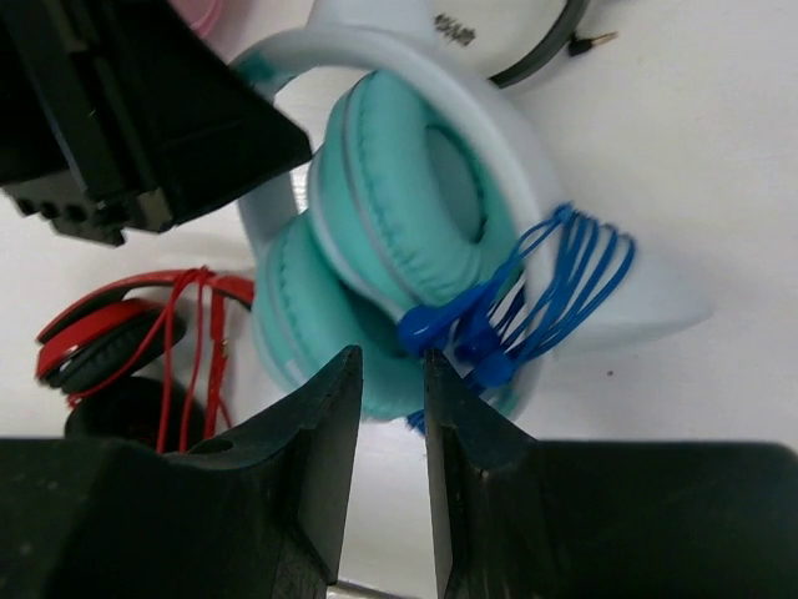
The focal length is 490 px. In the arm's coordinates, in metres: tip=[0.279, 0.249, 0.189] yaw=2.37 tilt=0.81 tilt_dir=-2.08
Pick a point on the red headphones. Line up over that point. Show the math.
Red headphones: at (106, 336)
Going straight down, the gripper lands at: (406, 347)
Gap right in the picture: about -0.206 m
Gap up in the picture: about -0.019 m, ignoring height (the point only appears above the landing spot because of the viewpoint)
Picture right, in the arm's axes = (cos(yaw), sin(yaw)) = (cos(2.37), sin(2.37)) = (-0.717, 0.697)
Picture up, in the arm's axes = (-sin(yaw), cos(yaw)) = (-0.697, -0.717)
Move = gap right * picture right + gap up * picture up = -0.206 * (-0.717, 0.697) + (-0.019) * (-0.697, -0.717) = (0.161, -0.130) m
Goal = tip + move = (0.279, 0.249) + (0.161, -0.130) = (0.440, 0.119) m
Distance to move = sqrt(0.161^2 + (-0.130)^2) = 0.207 m
Lined up already (within 0.02 m)? 0.207 >= 0.02, so no
